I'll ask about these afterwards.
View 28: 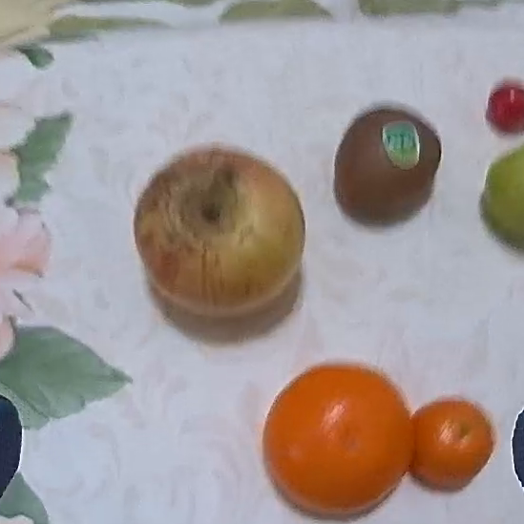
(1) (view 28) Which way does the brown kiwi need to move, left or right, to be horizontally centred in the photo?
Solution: Left
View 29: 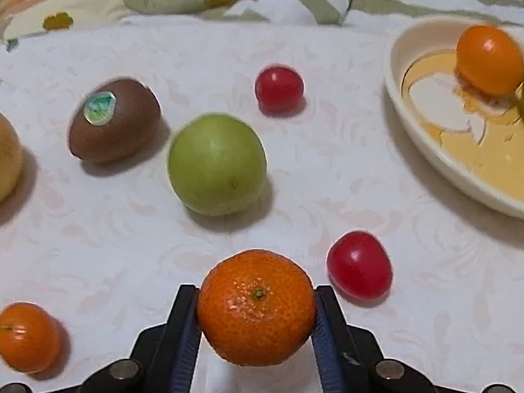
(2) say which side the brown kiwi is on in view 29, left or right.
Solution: Left
